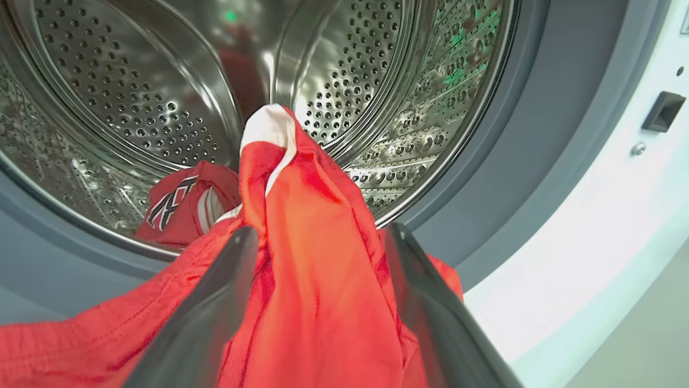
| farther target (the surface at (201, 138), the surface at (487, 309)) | the surface at (201, 138) |
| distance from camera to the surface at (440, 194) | 24.3 centimetres |
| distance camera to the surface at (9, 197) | 14.9 centimetres |
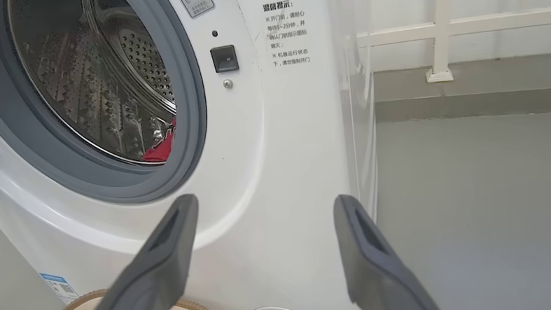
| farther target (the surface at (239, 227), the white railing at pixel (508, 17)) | the white railing at pixel (508, 17) |
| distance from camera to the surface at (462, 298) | 54.2 centimetres |
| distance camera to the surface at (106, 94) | 67.3 centimetres |
